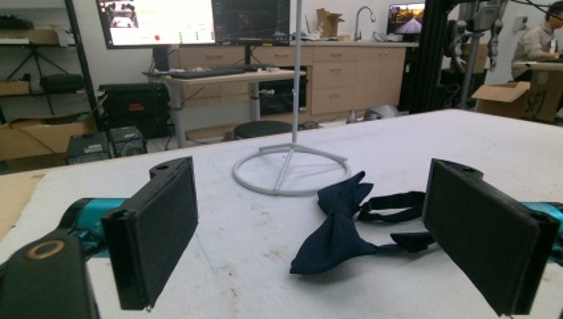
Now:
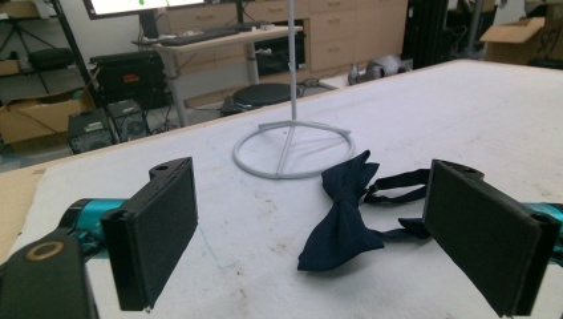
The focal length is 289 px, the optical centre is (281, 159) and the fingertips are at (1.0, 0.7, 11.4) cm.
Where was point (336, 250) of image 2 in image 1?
[329, 255]
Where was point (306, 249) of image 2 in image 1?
[298, 254]
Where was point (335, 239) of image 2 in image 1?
[328, 246]
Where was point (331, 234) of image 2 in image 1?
[324, 242]
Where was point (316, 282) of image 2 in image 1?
[308, 286]
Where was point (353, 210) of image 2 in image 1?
[347, 220]
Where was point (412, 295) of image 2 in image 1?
[402, 304]
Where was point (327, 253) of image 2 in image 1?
[319, 257]
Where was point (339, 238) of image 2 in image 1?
[332, 244]
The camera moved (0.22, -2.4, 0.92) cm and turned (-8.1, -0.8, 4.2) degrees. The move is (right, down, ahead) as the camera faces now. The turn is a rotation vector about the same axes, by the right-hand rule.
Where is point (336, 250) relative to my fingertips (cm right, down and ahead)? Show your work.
Match in image 1: (329, 255)
Lens distortion: small
Without the rotation = (329, 255) rotated by (8.1, 0.8, -4.2) degrees = (337, 208)
Disparity in y = 208 − 250 = -42 px
Pixels from centre = 208 − 159 = 49 px
Depth = (focal length × move down − pixels from centre × move ahead) / disparity = (289 × (-2.4) − 49 × 0.92) / (-42) = (-693.6 − 45.08) / (-42) = -738.68 / (-42) = 17.6 cm
Right of the camera = (x − centre x) × depth / focal length = (336 − 281) × 17.6 / 289 = 3.3 cm
Down from the camera = (y − centre y) × depth / focal length = (250 − 159) × 17.6 / 289 = 5.5 cm
From the fingertips = (right, down, depth) − fingertips = (3.3, 5.5, 17.6) − (1.0, 0.7, 11.4) = (2.3, 4.8, 6.2) cm
Would the fingertips close on that exact spot? no
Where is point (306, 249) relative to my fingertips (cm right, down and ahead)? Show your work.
Match in image 1: (298, 254)
Lens distortion: small
Without the rotation = (298, 254) rotated by (8.1, 0.8, -4.2) degrees = (307, 209)
Disparity in y = 209 − 249 = -40 px
Pixels from centre = 209 − 159 = 50 px
Depth = (focal length × move down − pixels from centre × move ahead) / disparity = (289 × (-2.4) − 50 × 0.92) / (-40) = (-693.6 − 46) / (-40) = -739.6 / (-40) = 18.5 cm
Right of the camera = (x − centre x) × depth / focal length = (306 − 281) × 18.5 / 289 = 1.6 cm
Down from the camera = (y − centre y) × depth / focal length = (249 − 159) × 18.5 / 289 = 5.8 cm
From the fingertips = (right, down, depth) − fingertips = (1.6, 5.8, 18.5) − (1.0, 0.7, 11.4) = (0.6, 5.1, 7.1) cm
Would the fingertips close on that exact spot? no
